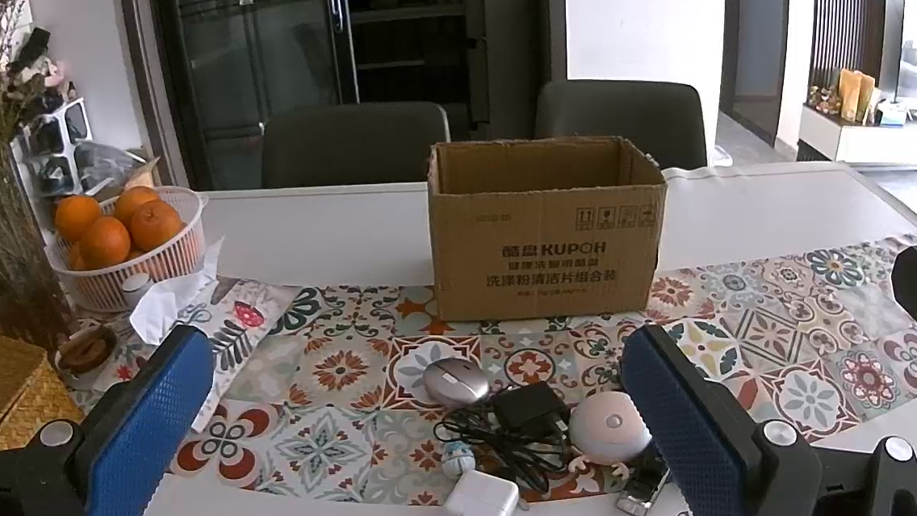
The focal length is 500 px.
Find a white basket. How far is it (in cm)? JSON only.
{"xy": [98, 289], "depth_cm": 52.7}
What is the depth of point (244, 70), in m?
1.75
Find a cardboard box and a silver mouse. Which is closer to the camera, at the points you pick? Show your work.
Cardboard box: at (546, 227), depth ≈ 44.7 cm
Silver mouse: at (452, 380), depth ≈ 40.3 cm
Compare the depths: 40.3 < 44.7
Answer: silver mouse
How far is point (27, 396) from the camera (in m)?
0.31
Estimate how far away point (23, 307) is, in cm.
42.1
